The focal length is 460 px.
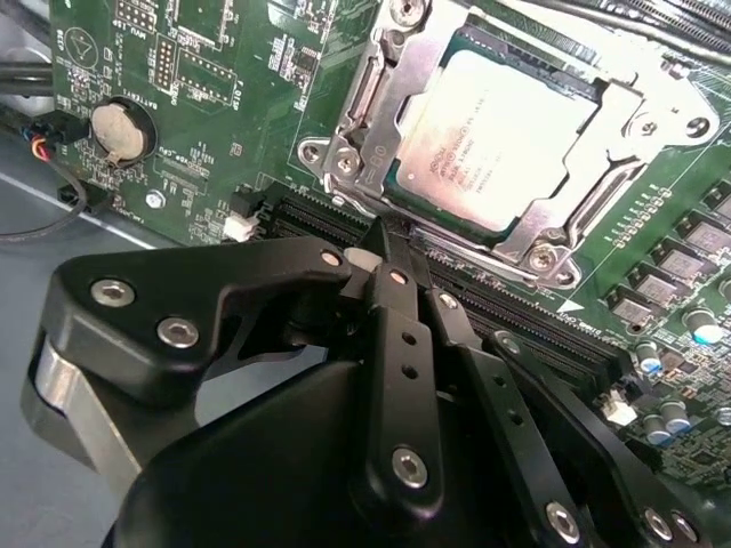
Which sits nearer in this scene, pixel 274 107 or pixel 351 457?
pixel 351 457

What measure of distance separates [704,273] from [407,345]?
11.0 centimetres

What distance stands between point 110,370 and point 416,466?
4.6 centimetres

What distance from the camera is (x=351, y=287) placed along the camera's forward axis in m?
0.113

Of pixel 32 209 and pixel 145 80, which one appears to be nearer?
pixel 145 80

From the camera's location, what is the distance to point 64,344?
0.066m

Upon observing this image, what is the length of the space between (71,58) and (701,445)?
274mm

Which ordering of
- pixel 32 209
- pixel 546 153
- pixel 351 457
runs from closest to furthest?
pixel 351 457 < pixel 546 153 < pixel 32 209

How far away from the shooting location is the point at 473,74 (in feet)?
0.387

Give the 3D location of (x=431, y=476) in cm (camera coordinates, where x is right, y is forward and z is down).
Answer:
(0.9, 6.3, 2.9)

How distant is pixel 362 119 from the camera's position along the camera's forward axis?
133 millimetres

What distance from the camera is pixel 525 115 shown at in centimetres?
12.0

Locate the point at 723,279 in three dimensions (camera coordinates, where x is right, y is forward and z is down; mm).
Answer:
(111, 138, 2)

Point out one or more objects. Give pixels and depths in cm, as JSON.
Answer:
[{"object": "cpu cover", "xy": [384, 109], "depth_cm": 12.9}, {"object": "coin battery", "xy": [120, 130], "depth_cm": 15.6}]

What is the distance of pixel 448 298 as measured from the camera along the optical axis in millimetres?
129

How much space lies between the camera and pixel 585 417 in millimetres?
99

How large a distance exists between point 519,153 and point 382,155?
3.9 cm

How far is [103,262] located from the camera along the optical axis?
0.242 feet
